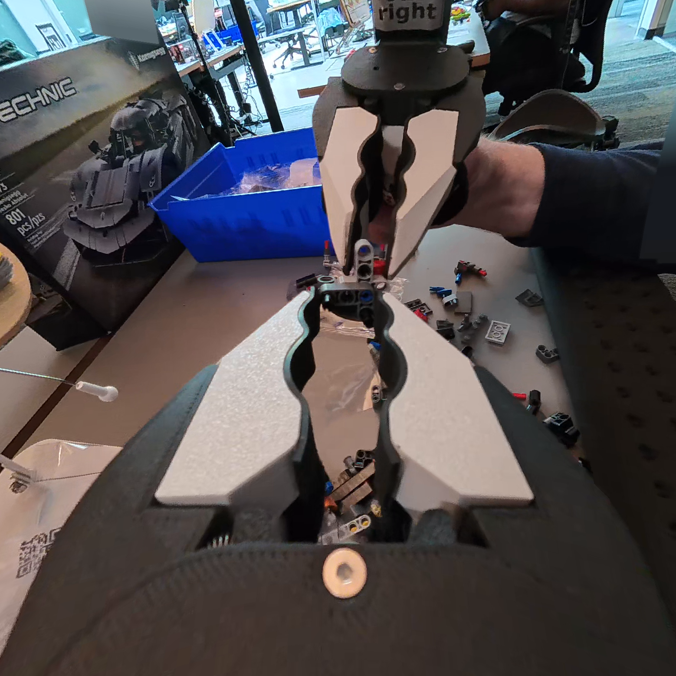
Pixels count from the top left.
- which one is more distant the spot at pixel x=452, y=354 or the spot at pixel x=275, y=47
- The spot at pixel x=275, y=47.
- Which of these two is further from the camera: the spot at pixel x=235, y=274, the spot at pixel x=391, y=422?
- The spot at pixel x=235, y=274.
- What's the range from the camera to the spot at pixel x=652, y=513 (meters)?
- Roughly 0.189 m.
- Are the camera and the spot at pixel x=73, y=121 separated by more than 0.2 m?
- Yes.
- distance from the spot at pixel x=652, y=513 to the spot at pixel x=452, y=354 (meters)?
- Roughly 0.192 m.
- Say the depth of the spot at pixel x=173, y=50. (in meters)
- Roughly 2.550 m.
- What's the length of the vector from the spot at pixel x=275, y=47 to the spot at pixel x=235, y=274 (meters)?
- Roughly 5.838 m.
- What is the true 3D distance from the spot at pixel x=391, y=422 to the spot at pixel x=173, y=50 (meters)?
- Roughly 3.477 m.
